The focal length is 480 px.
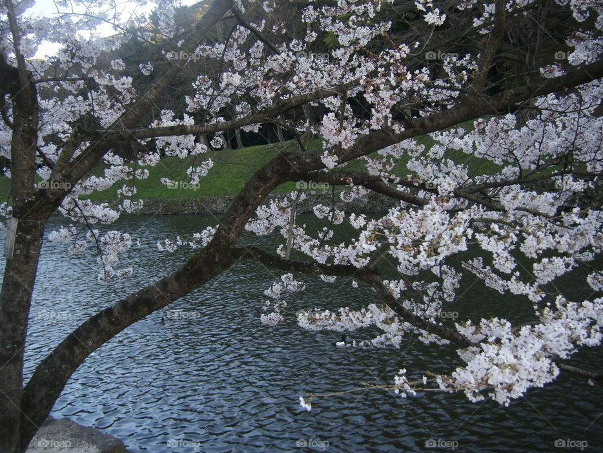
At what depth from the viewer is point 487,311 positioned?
12880mm

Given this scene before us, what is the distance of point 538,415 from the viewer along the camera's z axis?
8.62 meters

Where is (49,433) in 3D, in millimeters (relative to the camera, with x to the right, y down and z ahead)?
(-4601, 3770, 8844)

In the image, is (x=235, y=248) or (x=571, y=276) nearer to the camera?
(x=235, y=248)

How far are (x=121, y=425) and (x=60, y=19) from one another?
24.0 feet

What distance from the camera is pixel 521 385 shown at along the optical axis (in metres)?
3.96

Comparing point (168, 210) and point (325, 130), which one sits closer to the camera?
point (325, 130)

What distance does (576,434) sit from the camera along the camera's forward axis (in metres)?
7.97

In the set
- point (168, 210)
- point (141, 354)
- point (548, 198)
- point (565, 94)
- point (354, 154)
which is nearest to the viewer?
point (354, 154)

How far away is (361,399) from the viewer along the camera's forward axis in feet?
31.9

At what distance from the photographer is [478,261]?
11506 mm

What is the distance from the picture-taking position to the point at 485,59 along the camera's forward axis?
16.2 feet

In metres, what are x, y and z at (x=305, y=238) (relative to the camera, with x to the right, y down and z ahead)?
(0.08, 0.22, 9.21)

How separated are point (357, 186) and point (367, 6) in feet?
12.2

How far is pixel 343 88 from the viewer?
15.6ft

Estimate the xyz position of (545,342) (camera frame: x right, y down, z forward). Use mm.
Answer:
(2255, 1072, 4482)

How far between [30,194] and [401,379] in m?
4.69

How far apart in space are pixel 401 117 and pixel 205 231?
66.2 feet

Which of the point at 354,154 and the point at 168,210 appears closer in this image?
the point at 354,154

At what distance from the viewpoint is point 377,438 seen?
8.41m

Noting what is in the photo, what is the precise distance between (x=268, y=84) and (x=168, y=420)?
21.7ft

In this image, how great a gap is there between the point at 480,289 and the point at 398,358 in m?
5.10

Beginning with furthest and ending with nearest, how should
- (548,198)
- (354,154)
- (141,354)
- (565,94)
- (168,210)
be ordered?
1. (168,210)
2. (141,354)
3. (565,94)
4. (548,198)
5. (354,154)
